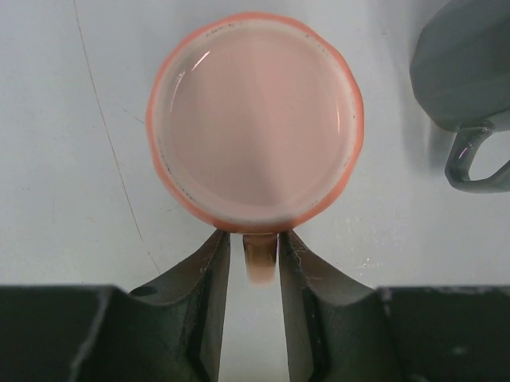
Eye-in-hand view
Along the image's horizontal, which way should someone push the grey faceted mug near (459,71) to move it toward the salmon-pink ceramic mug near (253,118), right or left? Left.
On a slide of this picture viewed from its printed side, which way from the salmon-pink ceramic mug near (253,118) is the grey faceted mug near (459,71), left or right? Right.
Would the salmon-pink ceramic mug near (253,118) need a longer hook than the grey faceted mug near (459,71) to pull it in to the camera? No.
